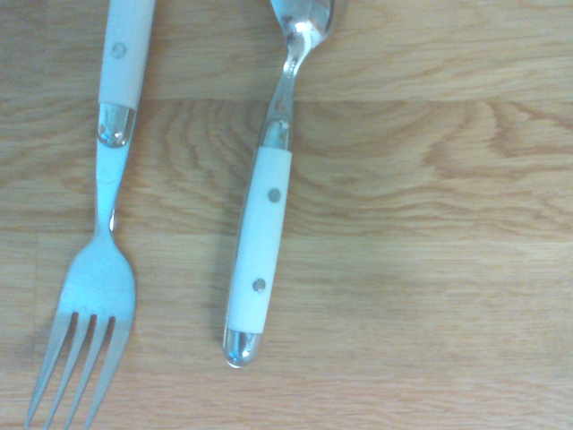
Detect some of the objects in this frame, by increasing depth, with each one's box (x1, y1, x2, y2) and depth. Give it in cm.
1. spoon with white handle: [223, 0, 346, 367], 19.3 cm
2. fork with white handle: [24, 0, 155, 429], 19.7 cm

